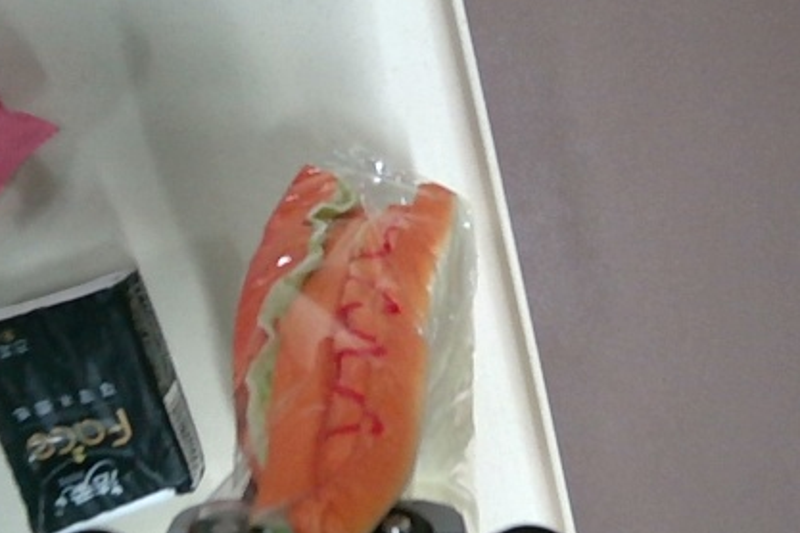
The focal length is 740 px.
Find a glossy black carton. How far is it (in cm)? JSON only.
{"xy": [81, 407], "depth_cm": 22.2}
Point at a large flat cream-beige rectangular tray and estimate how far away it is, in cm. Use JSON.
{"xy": [469, 133], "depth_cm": 24.5}
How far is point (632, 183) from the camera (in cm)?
25.2
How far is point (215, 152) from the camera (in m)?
0.242
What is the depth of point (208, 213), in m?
0.245
